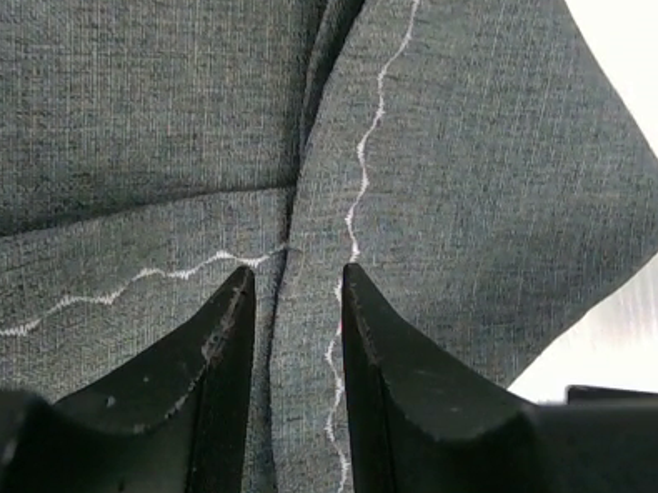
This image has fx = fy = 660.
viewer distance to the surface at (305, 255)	19 cm
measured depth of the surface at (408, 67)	19 cm
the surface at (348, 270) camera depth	15 cm
